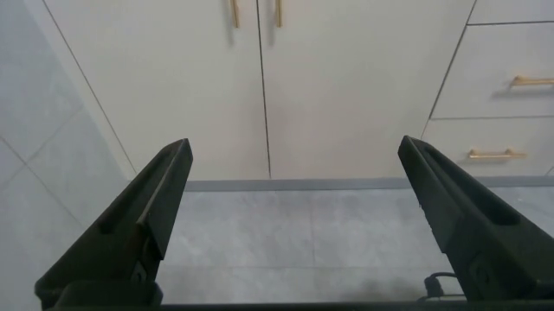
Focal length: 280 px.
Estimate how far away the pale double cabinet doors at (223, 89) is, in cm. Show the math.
Physical span ≈ 81.1 cm
Endpoints: (92, 89), (438, 89)
Span in the image = 438 - 92 = 346 px
Depth = focal length × physical span / span in the image = 280 × 81.1 / 346 = 65.6 cm
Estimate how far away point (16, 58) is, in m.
0.511
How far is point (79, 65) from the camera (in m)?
0.609
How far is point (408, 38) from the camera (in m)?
0.565
